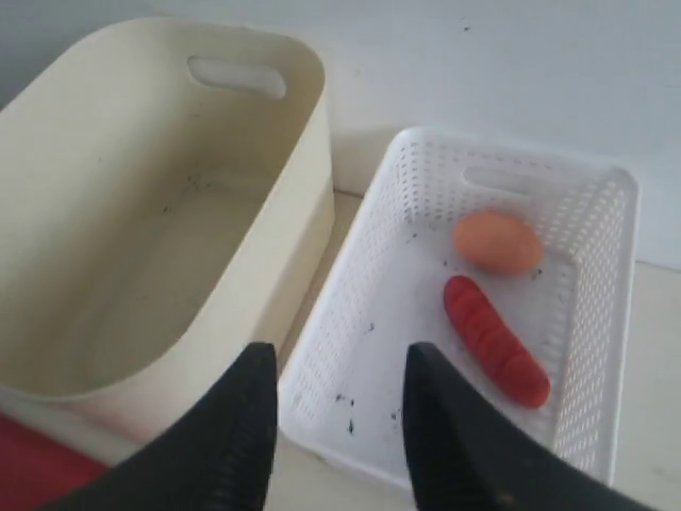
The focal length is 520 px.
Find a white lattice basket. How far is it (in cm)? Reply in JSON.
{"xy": [379, 306], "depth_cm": 36.1}
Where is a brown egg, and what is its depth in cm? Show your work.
Pixel: (493, 240)
Edges: (454, 228), (541, 257)
Size in pixels = √((541 − 454)² + (257 − 228)²) = 92 px
True size ≈ 5.9 cm
Distance from the camera = focal length × true size ÷ size in pixels = 520 × 5.9 ÷ 92 = 33.3 cm
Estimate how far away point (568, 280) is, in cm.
35.8
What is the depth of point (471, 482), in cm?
6.7
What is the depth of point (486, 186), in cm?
35.5
